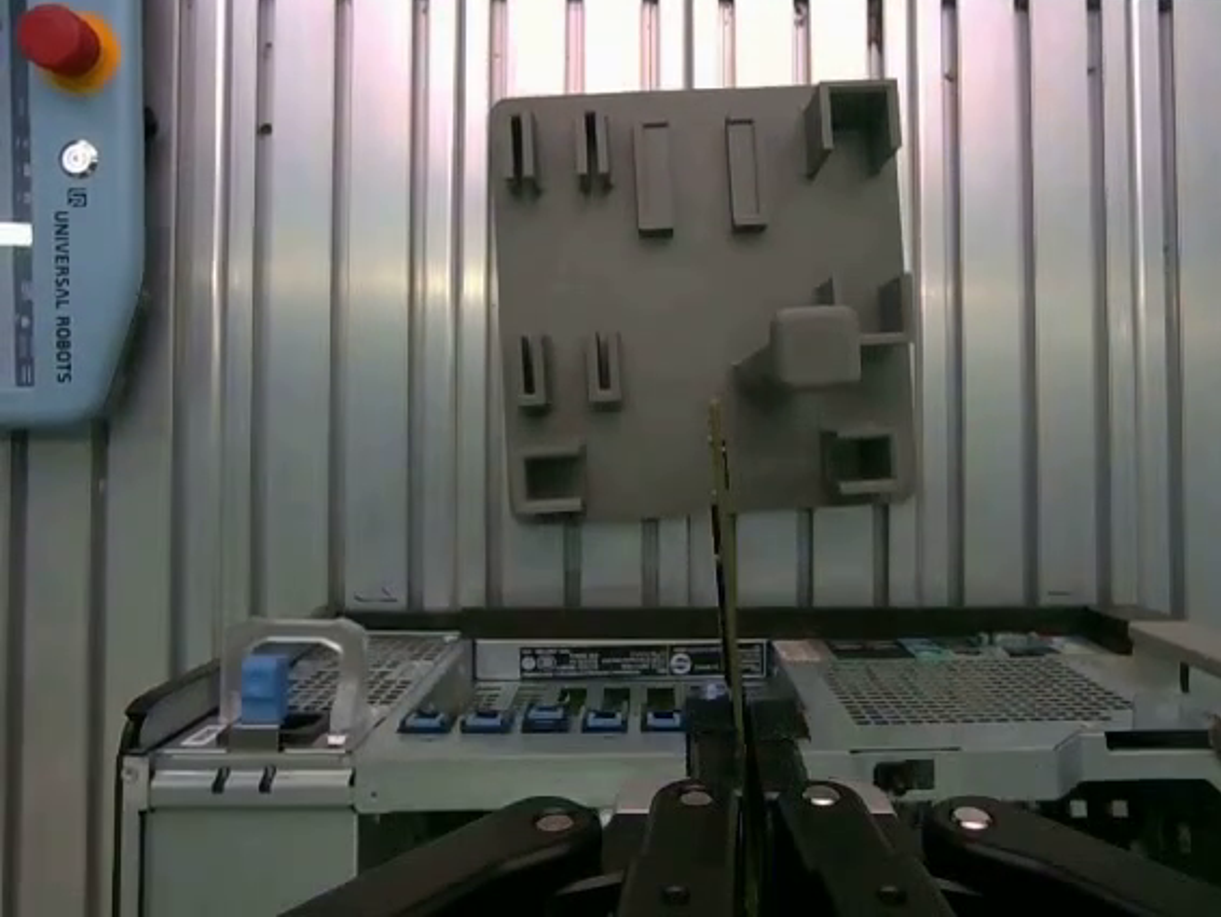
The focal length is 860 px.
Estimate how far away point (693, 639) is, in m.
0.421
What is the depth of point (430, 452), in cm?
43.5
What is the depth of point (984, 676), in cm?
35.4
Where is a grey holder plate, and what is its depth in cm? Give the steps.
Location: (697, 242)
Endpoints: (501, 313), (910, 290)
Size in the image = √((910 − 501)² + (313 − 290)²) = 410 px
Real size ≈ 20.1 cm
Distance from the camera = focal length × real size / size in the image = 860 × 20.1 / 410 = 42.2 cm
